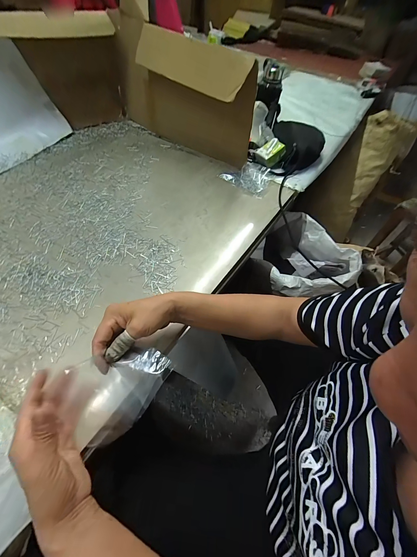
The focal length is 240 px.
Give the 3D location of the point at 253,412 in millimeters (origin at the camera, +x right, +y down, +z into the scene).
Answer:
(190, 563, 999)

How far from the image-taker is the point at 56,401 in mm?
297

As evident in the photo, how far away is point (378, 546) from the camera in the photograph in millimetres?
180

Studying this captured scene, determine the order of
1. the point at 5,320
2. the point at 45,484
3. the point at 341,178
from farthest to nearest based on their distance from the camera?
1. the point at 341,178
2. the point at 5,320
3. the point at 45,484

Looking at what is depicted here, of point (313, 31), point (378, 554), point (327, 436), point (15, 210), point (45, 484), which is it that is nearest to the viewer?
point (378, 554)

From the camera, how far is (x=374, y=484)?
0.197 m

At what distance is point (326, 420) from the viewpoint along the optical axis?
281 mm

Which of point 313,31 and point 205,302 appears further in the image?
point 313,31

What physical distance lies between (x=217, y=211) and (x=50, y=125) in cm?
61.6

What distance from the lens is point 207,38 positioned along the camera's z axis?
1.655m

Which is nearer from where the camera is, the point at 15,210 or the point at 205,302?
the point at 205,302

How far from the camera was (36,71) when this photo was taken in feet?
2.278

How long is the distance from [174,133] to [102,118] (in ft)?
0.864

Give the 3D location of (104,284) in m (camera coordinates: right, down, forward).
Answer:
(-0.202, 0.011, 0.462)

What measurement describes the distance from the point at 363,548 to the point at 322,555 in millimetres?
55

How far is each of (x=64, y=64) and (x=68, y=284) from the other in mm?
695

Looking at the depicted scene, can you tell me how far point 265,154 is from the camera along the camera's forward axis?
28.33 inches

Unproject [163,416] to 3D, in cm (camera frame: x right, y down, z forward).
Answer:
(-18.2, 55.7, 96.4)

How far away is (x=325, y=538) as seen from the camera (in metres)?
0.216

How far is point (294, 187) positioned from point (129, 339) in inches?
24.53

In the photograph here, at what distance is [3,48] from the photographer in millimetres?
618

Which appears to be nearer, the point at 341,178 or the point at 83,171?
the point at 83,171

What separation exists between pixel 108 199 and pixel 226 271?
14.40 inches
